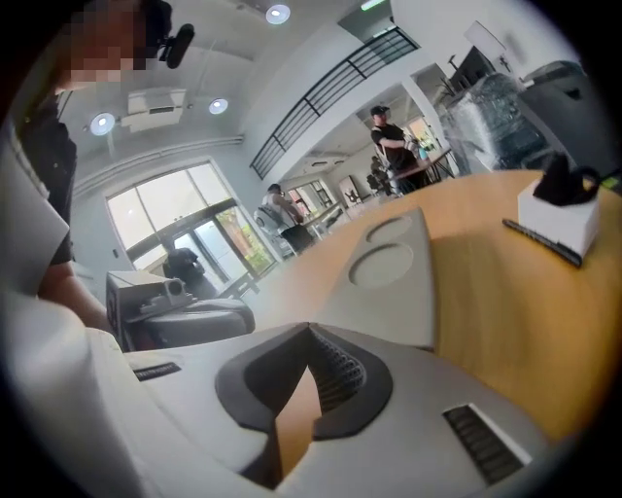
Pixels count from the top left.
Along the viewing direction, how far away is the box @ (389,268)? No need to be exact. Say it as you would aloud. Sixteen centimetres
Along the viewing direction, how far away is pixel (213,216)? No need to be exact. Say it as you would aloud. Four hundred twenty-eight centimetres
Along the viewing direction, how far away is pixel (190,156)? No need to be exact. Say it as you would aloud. Three hundred seventy-two centimetres
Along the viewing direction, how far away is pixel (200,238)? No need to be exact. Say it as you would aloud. Three hundred eighty-seven centimetres
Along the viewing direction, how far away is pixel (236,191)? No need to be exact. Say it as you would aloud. Four hundred eighty-three centimetres
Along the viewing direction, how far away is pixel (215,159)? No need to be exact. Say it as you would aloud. Four hundred thirty-nine centimetres
